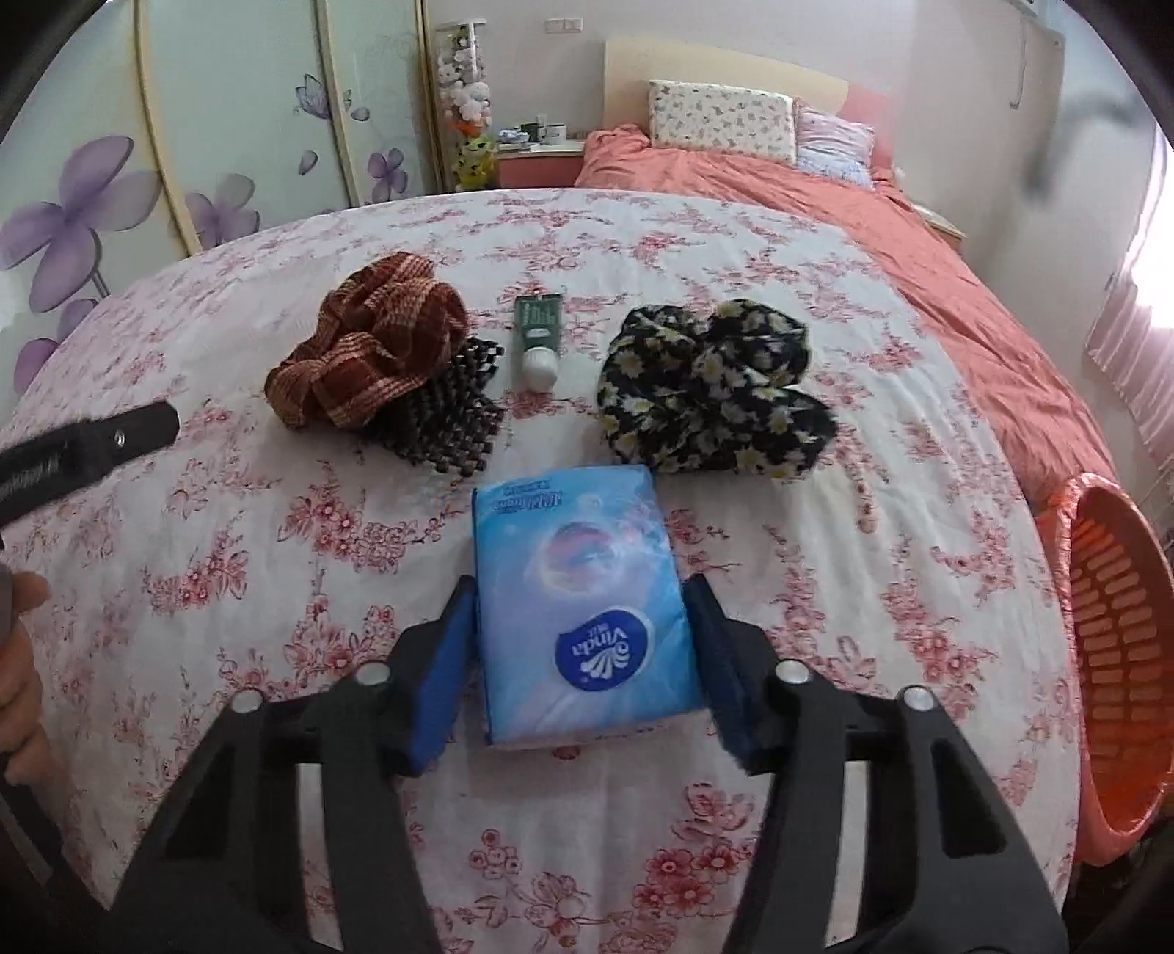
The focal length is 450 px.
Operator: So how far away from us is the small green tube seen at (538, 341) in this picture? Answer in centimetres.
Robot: approx. 18.2 cm
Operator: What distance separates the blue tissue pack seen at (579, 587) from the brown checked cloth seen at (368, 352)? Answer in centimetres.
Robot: approx. 10.4 cm
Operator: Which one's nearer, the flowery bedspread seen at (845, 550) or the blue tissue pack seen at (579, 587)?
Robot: the blue tissue pack
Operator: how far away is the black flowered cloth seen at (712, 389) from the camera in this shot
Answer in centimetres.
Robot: approx. 12.2 cm
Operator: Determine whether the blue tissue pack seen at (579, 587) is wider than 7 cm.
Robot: nope
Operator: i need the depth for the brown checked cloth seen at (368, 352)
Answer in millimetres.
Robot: approx. 136 mm
